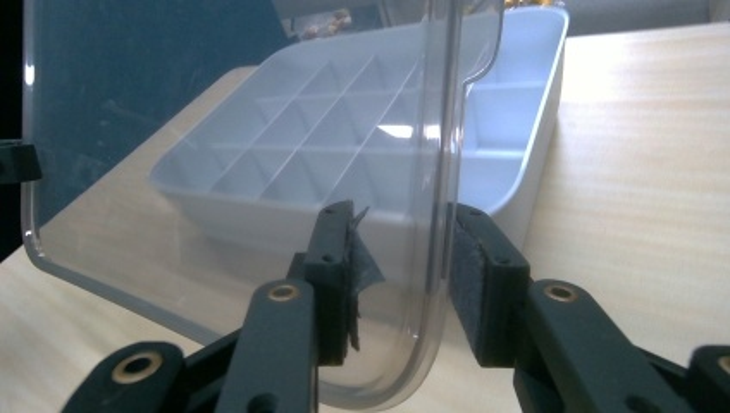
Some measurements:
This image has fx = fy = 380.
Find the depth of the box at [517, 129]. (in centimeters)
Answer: Depth: 30.9 cm.
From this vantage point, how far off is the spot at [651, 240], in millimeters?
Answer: Depth: 226 mm.
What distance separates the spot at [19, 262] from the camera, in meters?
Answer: It's roughly 0.472 m from the lens.
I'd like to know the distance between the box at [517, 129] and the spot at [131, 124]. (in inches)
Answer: Roughly 10.9 in.
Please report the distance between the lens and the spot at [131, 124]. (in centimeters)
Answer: Somewhere near 21.4 cm.
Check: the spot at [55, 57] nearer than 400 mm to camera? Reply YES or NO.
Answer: YES
